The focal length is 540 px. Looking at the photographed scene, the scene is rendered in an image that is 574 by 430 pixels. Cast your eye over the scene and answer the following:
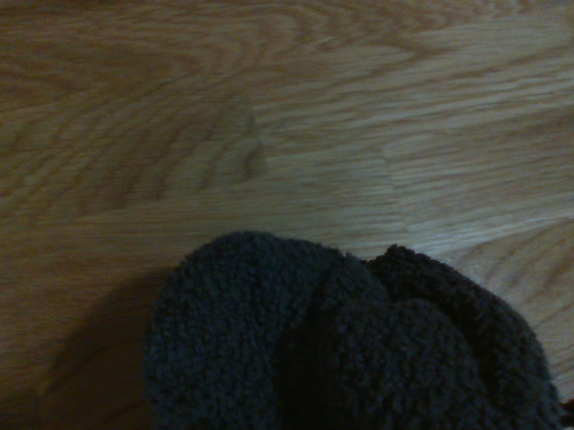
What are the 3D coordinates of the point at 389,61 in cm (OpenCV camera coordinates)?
(4.6, -6.7, 24.7)

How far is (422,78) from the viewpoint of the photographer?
0.247m

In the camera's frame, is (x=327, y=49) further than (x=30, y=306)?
Yes

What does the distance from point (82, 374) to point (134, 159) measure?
0.085 meters

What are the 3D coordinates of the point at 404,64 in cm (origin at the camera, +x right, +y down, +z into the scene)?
(5.2, -6.6, 24.7)

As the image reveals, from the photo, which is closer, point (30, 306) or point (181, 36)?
point (30, 306)

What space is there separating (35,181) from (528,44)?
0.742 feet

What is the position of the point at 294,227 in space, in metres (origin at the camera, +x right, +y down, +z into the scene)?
(0.003, 0.007, 0.223)

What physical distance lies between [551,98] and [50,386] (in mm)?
242

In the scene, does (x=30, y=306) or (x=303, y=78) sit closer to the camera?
(x=30, y=306)

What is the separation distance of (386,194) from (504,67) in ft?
0.281

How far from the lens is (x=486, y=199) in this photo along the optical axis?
0.236 meters

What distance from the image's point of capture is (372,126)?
23.8 cm

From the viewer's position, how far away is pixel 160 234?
0.709 feet

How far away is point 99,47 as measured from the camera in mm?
233

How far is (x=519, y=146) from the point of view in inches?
9.62

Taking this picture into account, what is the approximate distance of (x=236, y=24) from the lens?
0.243 m

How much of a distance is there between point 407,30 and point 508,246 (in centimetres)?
10.8

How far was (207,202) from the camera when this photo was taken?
221 millimetres

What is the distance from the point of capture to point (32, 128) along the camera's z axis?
0.221 m
